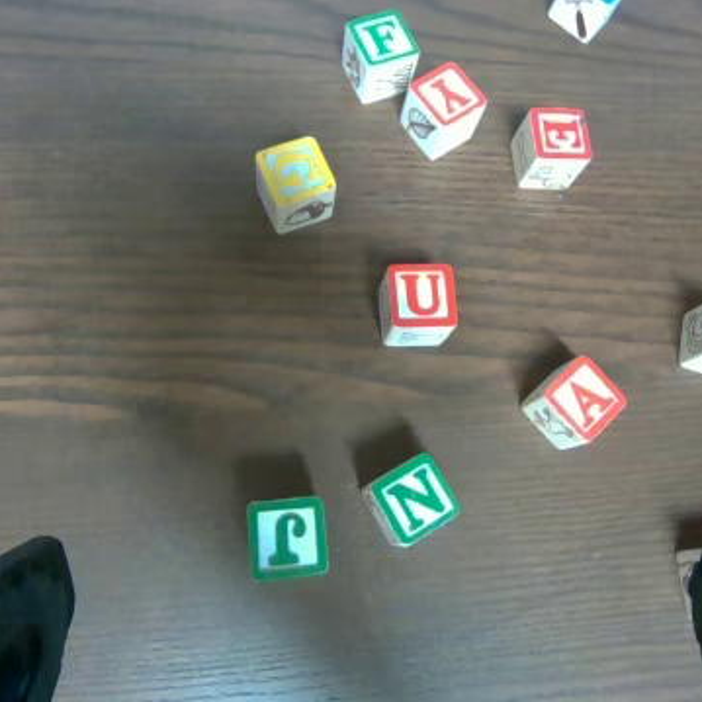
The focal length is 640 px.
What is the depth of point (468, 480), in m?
0.30
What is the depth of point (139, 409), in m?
0.29
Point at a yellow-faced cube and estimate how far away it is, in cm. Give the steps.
Pixel: (296, 180)
Edges: (280, 145), (310, 224)
Apparent size = sqrt((310 - 280)^2 + (224 - 145)^2) = 85 px
Actual size ≈ 3.9 cm
Distance from the camera = focal length * actual size / apparent size = 640 * 3.9 / 85 = 29.4 cm
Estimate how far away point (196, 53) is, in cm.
34.2
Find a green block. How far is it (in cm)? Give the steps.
Pixel: (286, 519)
Edges: (284, 499), (291, 577)
Apparent size = sqrt((291 - 284)^2 + (577 - 499)^2) = 78 px
Actual size ≈ 3.0 cm
Distance from the camera = focal length * actual size / apparent size = 640 * 3.0 / 78 = 24.6 cm
